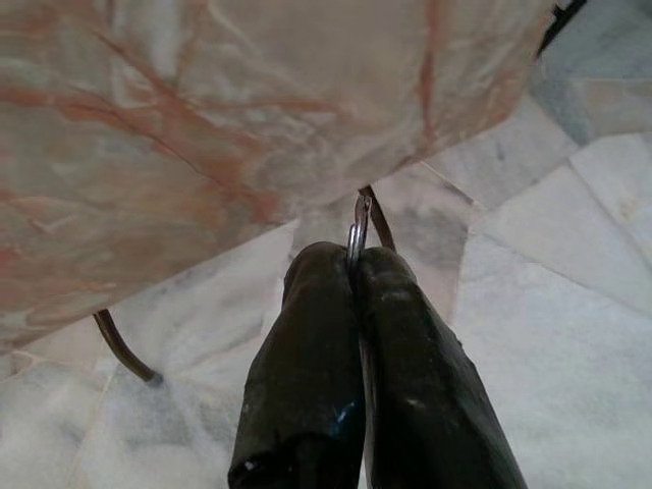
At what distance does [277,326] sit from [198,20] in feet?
0.847

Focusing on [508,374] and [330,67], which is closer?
[330,67]

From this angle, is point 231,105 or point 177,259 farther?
point 177,259

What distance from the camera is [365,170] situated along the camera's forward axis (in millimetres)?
508

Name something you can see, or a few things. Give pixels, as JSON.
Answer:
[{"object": "thin silver key ring", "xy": [359, 229]}]

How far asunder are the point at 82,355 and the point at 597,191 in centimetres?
104.0

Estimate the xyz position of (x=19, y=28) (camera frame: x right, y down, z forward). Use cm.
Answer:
(-16.5, -11.6, 22.3)

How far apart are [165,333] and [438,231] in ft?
1.823

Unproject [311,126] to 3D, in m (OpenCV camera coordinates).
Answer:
(-0.010, -0.109, 0.394)

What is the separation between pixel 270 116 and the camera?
0.359 m

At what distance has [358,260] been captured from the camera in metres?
0.088

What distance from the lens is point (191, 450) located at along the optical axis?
691mm

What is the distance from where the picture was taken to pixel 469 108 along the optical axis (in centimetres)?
49.1

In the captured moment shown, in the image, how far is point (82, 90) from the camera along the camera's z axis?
0.266 m

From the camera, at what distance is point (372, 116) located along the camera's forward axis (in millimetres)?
423

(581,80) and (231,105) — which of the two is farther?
(581,80)

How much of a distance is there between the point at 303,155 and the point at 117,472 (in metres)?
0.647

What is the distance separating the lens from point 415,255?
0.764 meters
